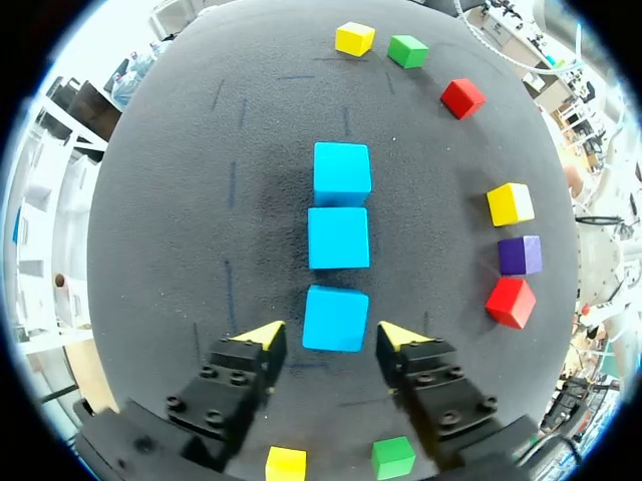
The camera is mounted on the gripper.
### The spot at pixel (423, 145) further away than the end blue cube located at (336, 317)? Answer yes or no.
Yes.

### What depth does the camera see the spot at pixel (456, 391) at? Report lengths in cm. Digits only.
4.9

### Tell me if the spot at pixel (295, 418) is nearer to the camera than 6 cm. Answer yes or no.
No.

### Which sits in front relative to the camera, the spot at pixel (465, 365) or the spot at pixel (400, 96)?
spot at pixel (465, 365)

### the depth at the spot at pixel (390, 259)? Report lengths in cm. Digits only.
13.3

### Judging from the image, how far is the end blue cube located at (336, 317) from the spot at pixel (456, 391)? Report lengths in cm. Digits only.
6.6

